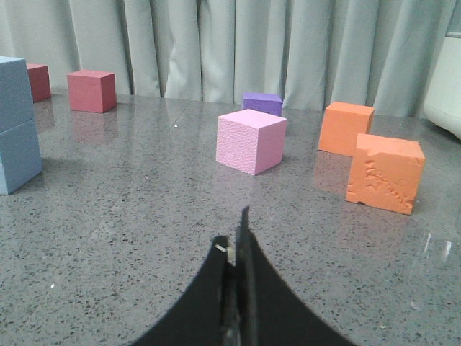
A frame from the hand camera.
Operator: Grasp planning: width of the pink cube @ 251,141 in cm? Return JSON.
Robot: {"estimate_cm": 8.6}
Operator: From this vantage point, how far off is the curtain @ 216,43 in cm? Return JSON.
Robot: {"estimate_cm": 72.4}
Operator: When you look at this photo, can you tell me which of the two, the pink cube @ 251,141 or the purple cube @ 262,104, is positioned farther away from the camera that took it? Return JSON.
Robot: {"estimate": "purple cube"}
